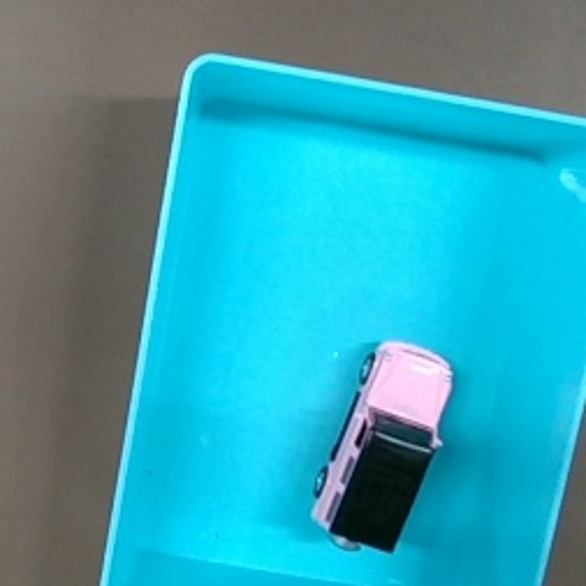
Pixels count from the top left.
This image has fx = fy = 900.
width (the pink jeep toy)	58 millimetres
the pink jeep toy span	130 millimetres
the pink jeep toy range from camera	529 millimetres
